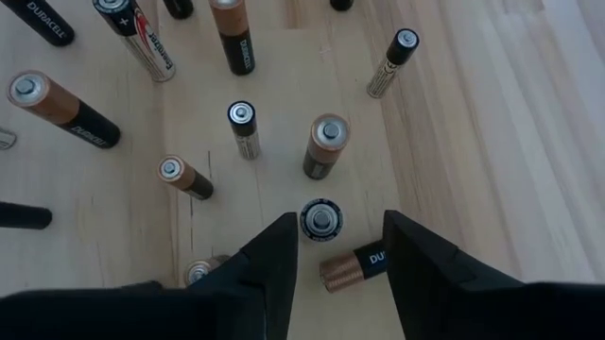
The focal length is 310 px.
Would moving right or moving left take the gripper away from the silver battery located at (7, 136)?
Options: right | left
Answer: right
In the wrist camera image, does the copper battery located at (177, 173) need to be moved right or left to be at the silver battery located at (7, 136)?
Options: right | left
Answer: left
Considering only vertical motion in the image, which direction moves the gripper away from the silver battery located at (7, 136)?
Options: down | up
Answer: down
